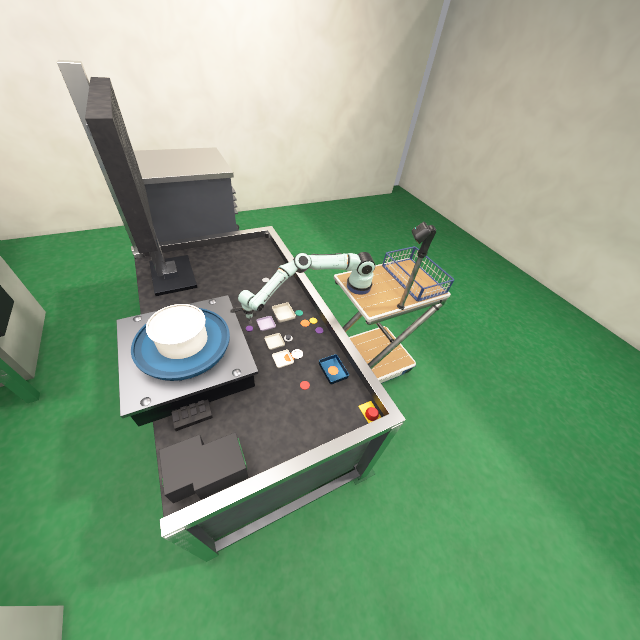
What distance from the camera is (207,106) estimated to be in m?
3.50

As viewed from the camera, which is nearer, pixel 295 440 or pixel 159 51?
pixel 295 440

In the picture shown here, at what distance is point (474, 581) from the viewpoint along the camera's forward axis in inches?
68.99

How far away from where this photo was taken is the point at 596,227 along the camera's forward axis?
10.921 feet

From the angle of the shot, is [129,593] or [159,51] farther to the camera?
[159,51]

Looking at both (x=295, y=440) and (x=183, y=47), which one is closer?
(x=295, y=440)

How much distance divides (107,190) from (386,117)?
4065 millimetres

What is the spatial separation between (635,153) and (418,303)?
3.06 meters

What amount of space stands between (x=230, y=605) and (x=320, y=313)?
1.70 metres

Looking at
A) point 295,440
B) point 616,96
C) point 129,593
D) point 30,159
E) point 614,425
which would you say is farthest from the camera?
point 30,159

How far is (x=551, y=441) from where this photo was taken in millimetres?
2420

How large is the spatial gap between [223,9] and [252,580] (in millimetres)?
4881

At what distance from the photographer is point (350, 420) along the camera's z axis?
1.51 metres

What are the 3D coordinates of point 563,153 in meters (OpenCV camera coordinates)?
(2.828, -1.934, 3.425)

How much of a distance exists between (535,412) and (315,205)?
4117mm

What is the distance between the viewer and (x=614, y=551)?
1928 mm

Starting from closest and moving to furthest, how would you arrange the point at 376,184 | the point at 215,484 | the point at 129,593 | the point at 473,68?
the point at 215,484 < the point at 129,593 < the point at 473,68 < the point at 376,184

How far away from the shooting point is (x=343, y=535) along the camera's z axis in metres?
1.84

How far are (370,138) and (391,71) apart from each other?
33.00 inches

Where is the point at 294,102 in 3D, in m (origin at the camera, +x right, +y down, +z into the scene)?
(-0.335, -2.857, 3.874)

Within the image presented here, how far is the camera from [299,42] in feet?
11.39

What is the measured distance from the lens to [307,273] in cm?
365.0

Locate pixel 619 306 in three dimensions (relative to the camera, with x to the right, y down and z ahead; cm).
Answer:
(337.6, -15.2, 332.5)
